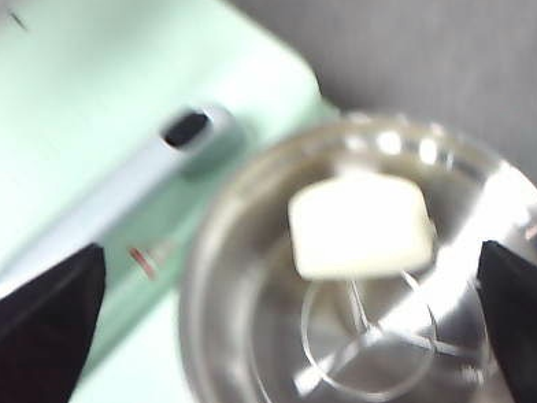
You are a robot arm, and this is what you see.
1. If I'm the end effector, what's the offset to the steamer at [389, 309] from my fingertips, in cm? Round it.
4 right / 11 down / 13 forward
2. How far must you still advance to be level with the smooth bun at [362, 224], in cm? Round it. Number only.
12
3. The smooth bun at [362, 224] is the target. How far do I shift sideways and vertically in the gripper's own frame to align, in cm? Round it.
3 right / 6 down
